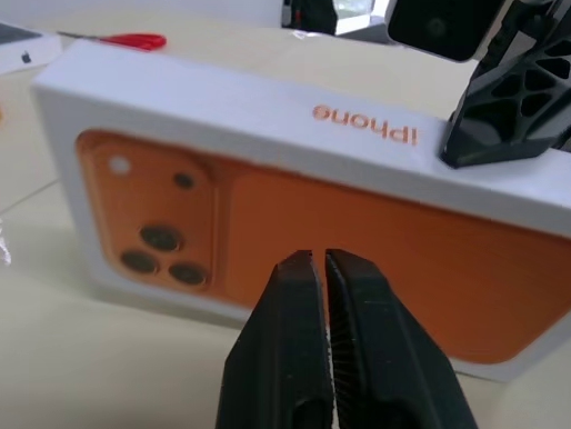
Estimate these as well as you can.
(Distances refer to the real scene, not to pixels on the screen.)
point (224, 189) distance from point (161, 286): 6.6 centimetres
nearest pick (point (163, 228), point (504, 160)): Point (504, 160)
more distant: point (224, 189) or point (161, 286): Point (161, 286)
